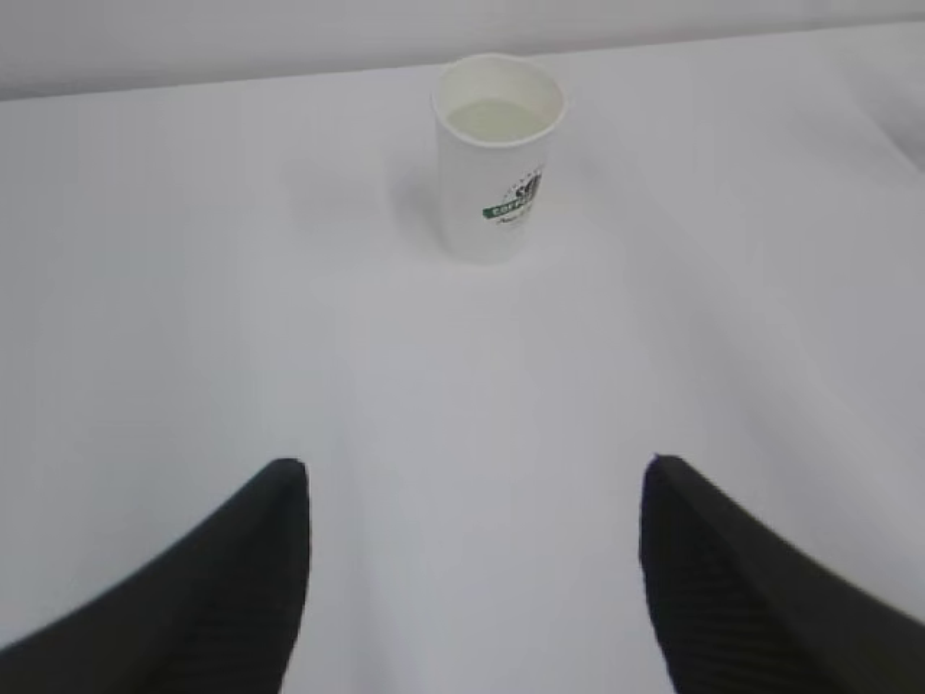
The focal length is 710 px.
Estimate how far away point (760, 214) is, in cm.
55.1
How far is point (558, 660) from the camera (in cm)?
34.7
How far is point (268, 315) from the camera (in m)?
0.47
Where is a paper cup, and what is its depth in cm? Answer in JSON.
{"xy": [500, 158], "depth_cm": 40.9}
